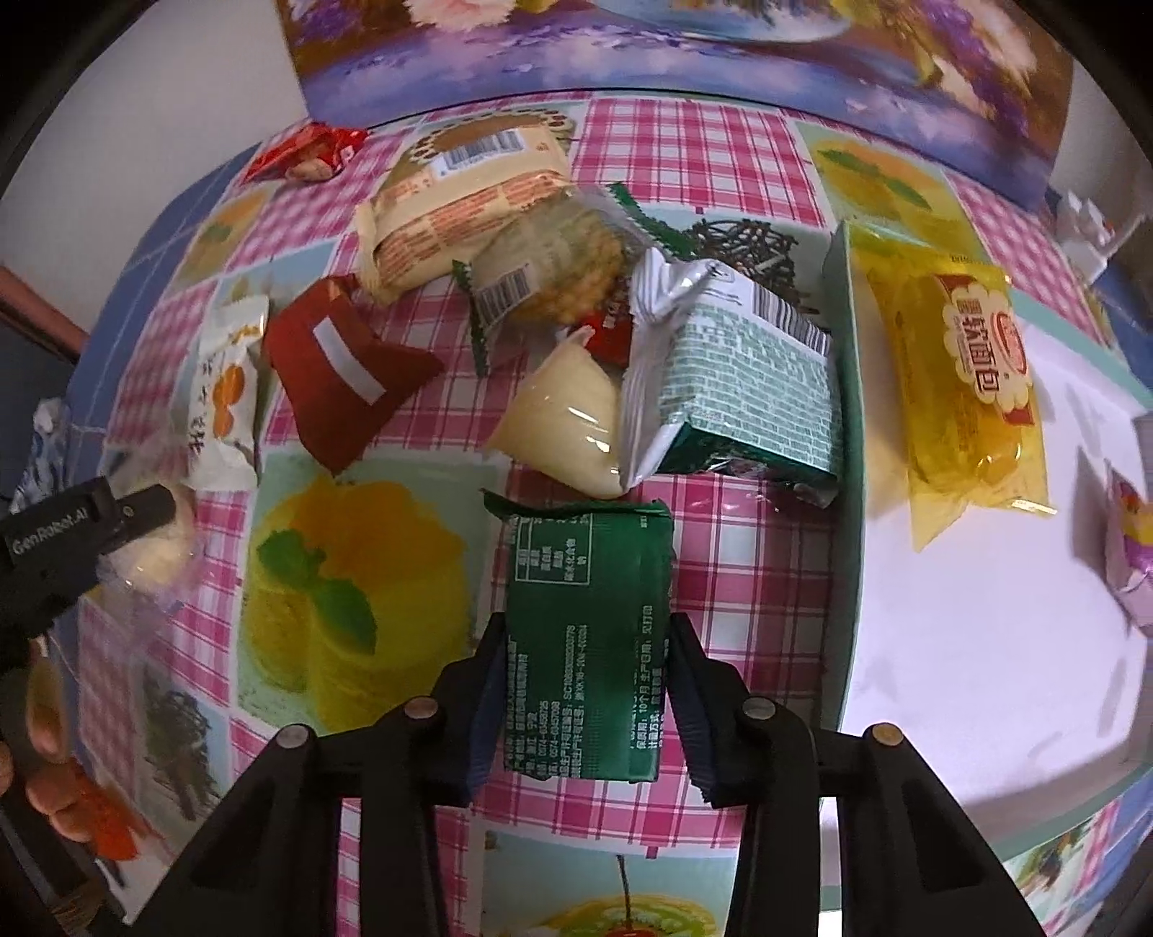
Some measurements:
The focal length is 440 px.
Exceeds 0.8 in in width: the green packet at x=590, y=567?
Yes.
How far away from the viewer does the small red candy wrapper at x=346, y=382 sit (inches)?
5.3
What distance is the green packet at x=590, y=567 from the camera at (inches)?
4.2
